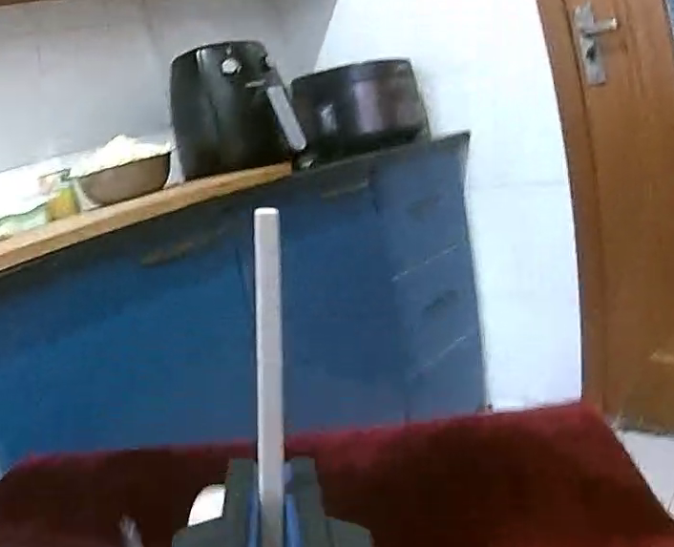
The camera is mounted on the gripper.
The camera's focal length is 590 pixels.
- between the point at (403, 126) and the point at (572, 420) which is further from camera
= point at (403, 126)
- What is the distance between the camera and the point at (305, 26)? (in feet)
= 5.4
- Please report the distance between the lens and the point at (314, 352). (in feet)
= 3.5
- The point at (248, 108) closer than the point at (432, 292)? Write 1 for yes and 0 for no.
= 1
- Calculate the distance from the point at (314, 352) to the point at (403, 126). (in feet)
= 2.0
